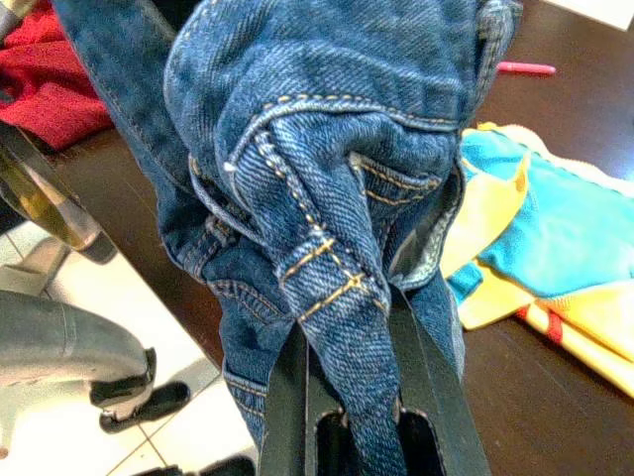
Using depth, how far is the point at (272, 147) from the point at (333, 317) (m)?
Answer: 0.029 m
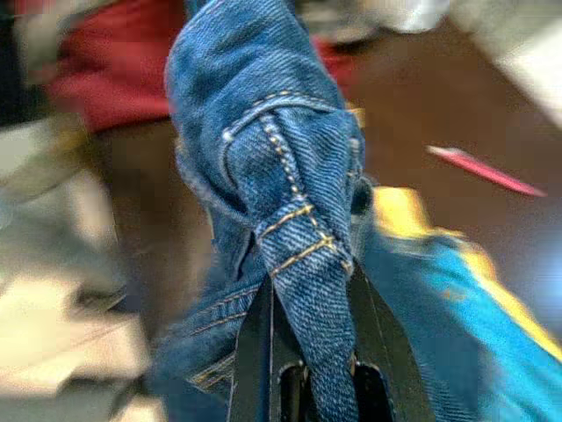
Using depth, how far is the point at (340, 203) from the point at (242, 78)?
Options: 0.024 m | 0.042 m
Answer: 0.042 m
